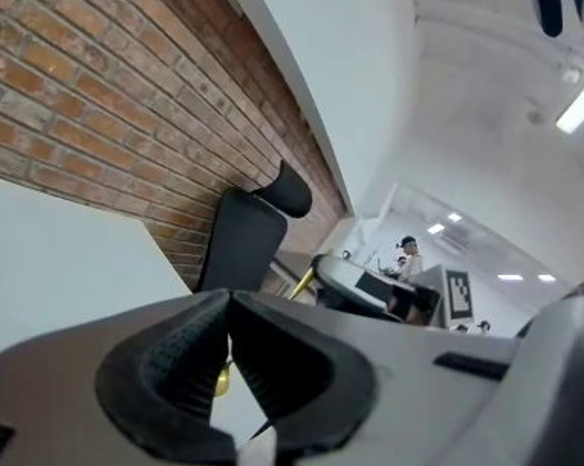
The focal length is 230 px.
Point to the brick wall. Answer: (46, 75)
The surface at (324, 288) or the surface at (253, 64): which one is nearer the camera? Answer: the surface at (324, 288)
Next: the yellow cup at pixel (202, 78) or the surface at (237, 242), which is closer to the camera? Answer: not visible
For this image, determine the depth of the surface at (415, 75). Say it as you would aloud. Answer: two thousand eighty-four millimetres
